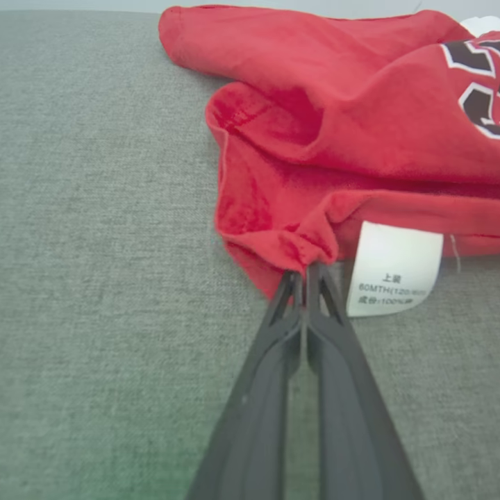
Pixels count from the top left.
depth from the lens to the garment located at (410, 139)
12.9 cm
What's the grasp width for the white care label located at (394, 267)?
2.9 cm
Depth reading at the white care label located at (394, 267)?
11.2 cm
